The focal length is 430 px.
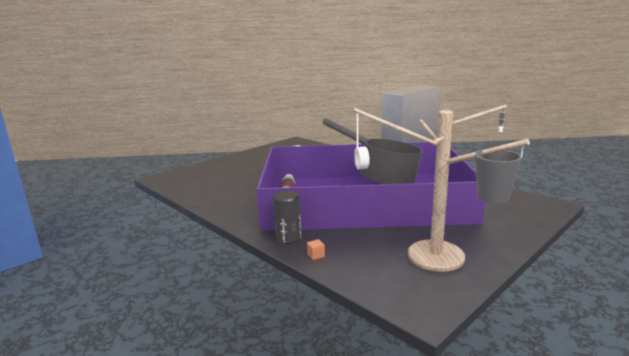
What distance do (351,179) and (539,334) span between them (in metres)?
1.07

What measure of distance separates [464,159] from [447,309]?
30.1cm

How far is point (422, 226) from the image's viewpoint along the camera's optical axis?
1.16 metres

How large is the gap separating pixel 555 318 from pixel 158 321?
1.76 meters

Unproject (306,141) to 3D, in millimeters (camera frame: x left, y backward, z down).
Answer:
(36, -2019, -171)

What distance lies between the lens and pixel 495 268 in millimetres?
963

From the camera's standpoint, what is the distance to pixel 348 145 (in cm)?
150.2

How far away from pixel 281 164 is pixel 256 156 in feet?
1.05

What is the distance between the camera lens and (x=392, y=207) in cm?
115.1

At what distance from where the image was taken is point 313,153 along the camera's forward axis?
1.51 m

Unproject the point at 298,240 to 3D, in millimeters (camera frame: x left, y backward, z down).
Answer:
(41, -1109, 160)

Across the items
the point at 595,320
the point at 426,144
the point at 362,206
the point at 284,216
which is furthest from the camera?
the point at 595,320

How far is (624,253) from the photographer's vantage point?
2374 millimetres

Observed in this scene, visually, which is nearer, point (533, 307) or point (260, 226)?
point (260, 226)

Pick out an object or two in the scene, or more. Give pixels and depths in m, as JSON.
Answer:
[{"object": "can", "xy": [287, 216], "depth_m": 1.069}, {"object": "pot", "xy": [384, 160], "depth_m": 1.214}, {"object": "cup", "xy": [495, 175], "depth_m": 0.805}]

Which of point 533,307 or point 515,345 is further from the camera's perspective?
point 533,307

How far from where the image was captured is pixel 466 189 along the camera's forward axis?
113.3cm

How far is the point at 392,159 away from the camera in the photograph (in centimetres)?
120.6
